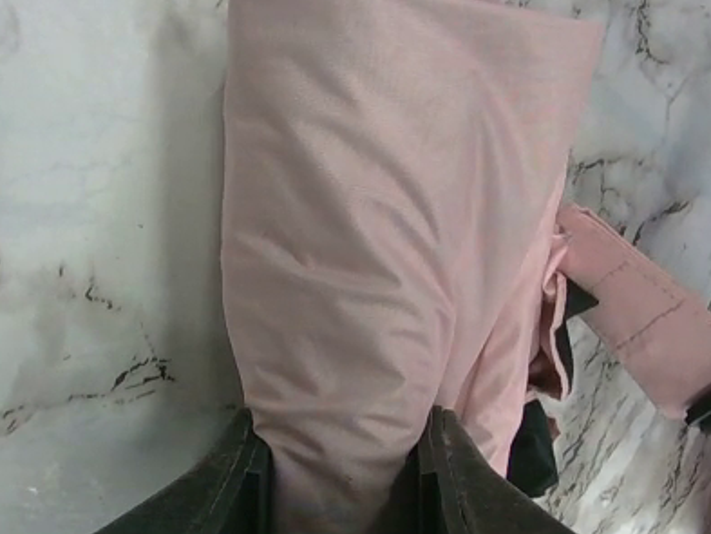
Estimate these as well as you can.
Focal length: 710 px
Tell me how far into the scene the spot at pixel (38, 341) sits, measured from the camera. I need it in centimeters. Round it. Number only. 15
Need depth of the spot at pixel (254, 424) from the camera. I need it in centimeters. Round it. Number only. 12
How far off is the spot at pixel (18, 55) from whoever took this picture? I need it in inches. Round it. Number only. 5
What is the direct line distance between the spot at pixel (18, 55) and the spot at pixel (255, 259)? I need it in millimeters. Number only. 60
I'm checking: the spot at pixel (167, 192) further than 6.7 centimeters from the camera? yep
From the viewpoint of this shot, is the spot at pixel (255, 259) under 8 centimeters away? nope
